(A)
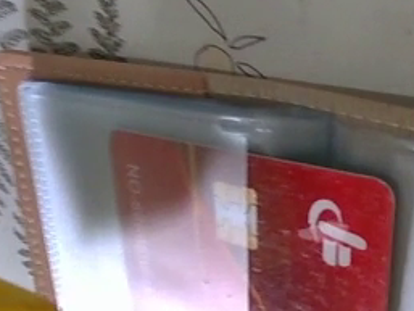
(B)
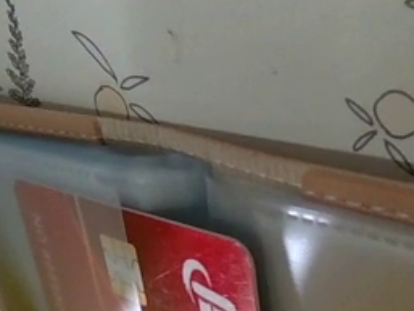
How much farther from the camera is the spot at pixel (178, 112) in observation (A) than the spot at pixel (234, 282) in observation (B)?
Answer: 2.2 centimetres
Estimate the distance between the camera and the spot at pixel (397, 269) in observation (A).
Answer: around 8.9 centimetres
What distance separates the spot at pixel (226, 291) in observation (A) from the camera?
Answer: around 10.9 centimetres
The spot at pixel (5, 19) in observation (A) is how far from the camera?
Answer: around 14.7 centimetres
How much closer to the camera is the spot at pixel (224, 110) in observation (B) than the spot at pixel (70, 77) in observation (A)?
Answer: 4.9 centimetres
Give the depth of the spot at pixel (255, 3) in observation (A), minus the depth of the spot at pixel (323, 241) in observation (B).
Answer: 2.7 centimetres
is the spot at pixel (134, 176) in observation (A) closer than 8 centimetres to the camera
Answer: no
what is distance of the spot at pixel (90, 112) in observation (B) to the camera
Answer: around 11.1 centimetres
